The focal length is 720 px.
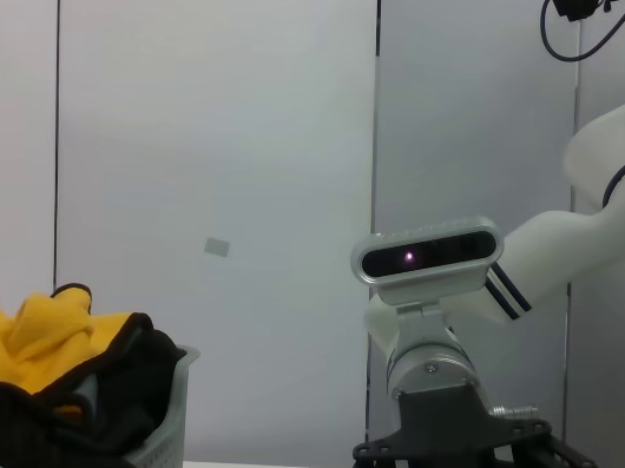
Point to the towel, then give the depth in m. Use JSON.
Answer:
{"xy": [33, 329], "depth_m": 0.474}

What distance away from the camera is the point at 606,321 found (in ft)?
3.556

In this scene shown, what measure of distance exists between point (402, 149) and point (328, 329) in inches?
11.95

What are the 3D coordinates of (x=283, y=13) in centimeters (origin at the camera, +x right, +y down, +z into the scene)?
(-3.5, -26.5, 87.2)

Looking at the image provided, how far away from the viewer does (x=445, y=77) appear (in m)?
1.030

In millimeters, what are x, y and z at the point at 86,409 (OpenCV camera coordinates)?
(-125, 98, 401)

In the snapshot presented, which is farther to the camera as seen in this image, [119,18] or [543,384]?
[543,384]

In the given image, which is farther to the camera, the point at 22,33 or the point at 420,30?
the point at 420,30

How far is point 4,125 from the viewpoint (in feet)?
2.477

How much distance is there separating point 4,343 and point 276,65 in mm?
512

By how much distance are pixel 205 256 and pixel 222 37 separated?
0.870 ft

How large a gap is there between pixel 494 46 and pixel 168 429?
0.781 meters

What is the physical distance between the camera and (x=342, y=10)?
875mm

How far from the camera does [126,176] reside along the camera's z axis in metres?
0.871

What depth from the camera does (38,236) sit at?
828 millimetres

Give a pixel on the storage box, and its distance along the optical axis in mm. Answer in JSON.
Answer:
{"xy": [157, 454], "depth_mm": 437}

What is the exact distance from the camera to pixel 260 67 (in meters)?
0.874

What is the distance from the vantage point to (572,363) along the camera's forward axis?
3.563 ft
